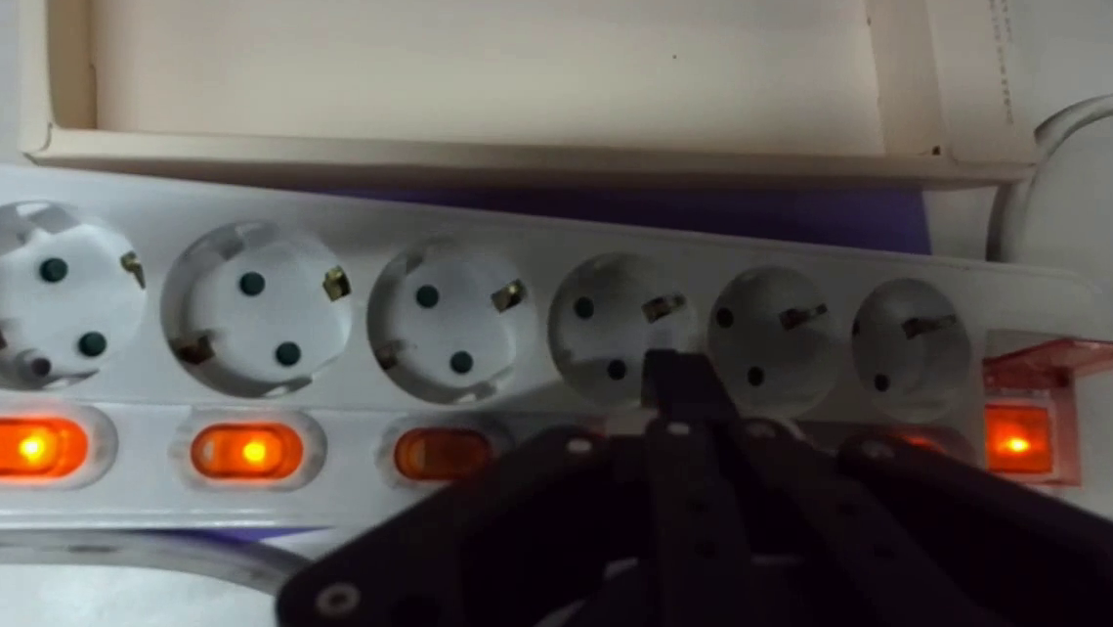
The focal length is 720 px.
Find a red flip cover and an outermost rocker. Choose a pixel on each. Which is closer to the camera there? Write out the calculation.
Red flip cover: at (1064, 358), depth: about 19.2 cm
Outermost rocker: at (23, 446), depth: about 14.2 cm
Comparison: 14.2 < 19.2
Closer: outermost rocker
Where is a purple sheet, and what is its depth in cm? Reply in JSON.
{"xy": [752, 215], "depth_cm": 23.3}
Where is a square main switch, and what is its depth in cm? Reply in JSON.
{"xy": [1018, 438], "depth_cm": 20.4}
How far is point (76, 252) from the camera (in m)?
0.154
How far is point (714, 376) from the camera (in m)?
0.154
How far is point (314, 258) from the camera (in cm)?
16.2
